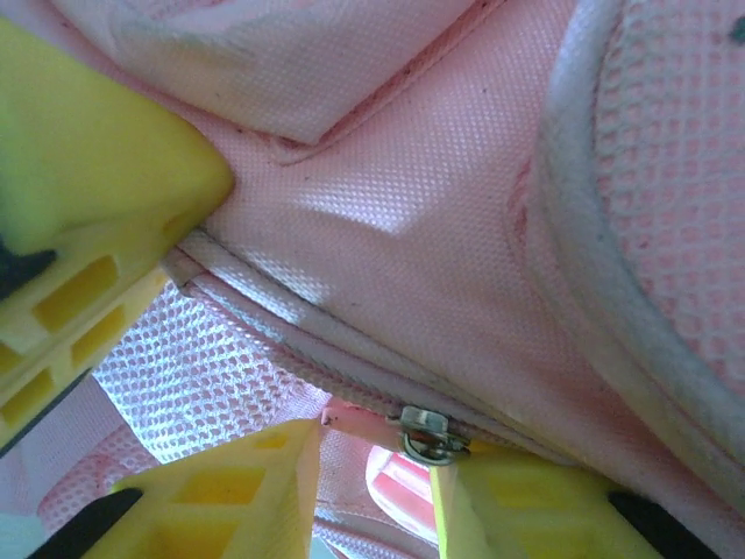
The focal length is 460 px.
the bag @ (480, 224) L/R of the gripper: Right.
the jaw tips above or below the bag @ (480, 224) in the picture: Below.
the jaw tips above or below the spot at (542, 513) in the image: Above.
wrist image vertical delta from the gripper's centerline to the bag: Up: 1.9 inches.
